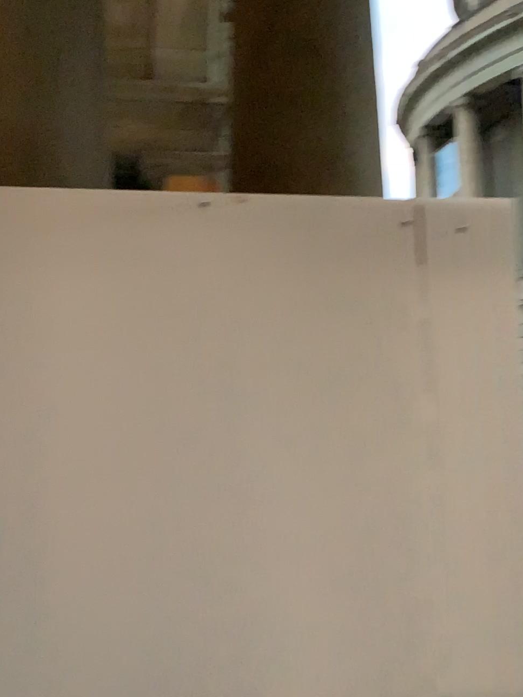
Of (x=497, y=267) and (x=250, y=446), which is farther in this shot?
(x=497, y=267)

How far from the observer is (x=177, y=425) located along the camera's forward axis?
1.64 metres

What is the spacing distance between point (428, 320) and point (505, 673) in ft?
2.27

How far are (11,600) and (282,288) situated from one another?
2.48 ft

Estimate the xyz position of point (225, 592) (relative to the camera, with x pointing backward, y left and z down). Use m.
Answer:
(-1.64, 0.07, 0.45)

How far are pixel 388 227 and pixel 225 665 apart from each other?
2.92 feet

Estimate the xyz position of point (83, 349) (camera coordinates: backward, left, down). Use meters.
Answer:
(-1.62, 0.33, 0.00)

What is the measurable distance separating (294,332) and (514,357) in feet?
1.52

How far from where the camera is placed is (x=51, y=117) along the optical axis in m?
1.79

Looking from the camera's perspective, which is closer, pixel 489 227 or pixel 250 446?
pixel 250 446

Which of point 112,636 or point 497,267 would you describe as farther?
point 497,267

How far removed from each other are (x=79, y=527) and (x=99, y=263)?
487mm

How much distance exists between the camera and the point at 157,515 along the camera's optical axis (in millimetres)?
1622

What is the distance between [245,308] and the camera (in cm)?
168

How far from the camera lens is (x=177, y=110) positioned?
4.84 m

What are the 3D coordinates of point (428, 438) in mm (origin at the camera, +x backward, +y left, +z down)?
(-1730, -330, 176)

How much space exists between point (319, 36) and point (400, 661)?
131 centimetres

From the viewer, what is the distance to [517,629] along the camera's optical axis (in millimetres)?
1741

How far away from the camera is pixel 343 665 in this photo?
5.47 ft

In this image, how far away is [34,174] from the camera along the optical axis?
174 centimetres

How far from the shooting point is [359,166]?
6.25ft
